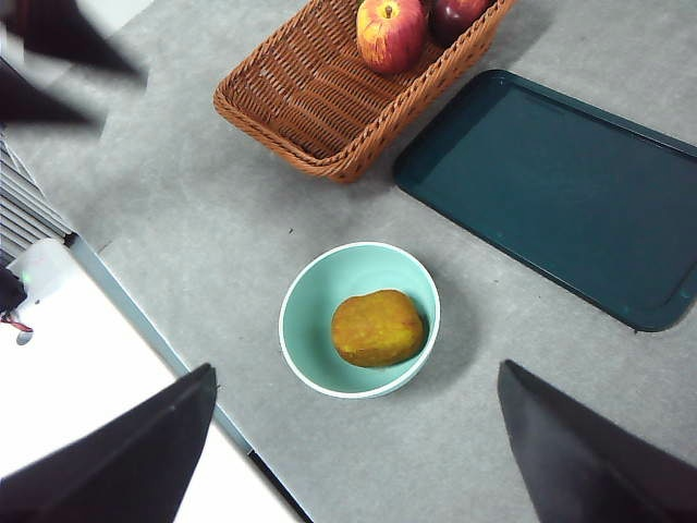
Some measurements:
**Estimate how far from the lens the spot at (x=53, y=422) is. Answer in a sentence.**
From the viewpoint of this photo, the spot at (x=53, y=422) is 0.438 m away.

**Estimate how far from the lens the spot at (x=358, y=26) is. Answer in a sentence.**
From the viewpoint of this photo, the spot at (x=358, y=26) is 0.478 m away.

**Estimate how far from the lens the spot at (x=413, y=478) is. Answer in a sentence.**
From the viewpoint of this photo, the spot at (x=413, y=478) is 0.347 m away.

**Estimate how far from the lens the spot at (x=394, y=500) is. Answer in a sentence.**
From the viewpoint of this photo, the spot at (x=394, y=500) is 0.343 m away.

**Estimate how far from the lens the spot at (x=657, y=233) is. Answer in a sentence.**
From the viewpoint of this photo, the spot at (x=657, y=233) is 0.378 m away.

**Estimate how far from the lens the spot at (x=496, y=344) is. Answer in a sentence.**
From the viewpoint of this photo, the spot at (x=496, y=344) is 0.376 m away.

**is the spot at (x=525, y=348) further away than 0.24 m from cam**
Yes

**What is the true 3D distance from the spot at (x=657, y=233) to the spot at (x=358, y=26)? Answer in a sentence.**
Between the spot at (x=657, y=233) and the spot at (x=358, y=26), the distance is 0.323 m.

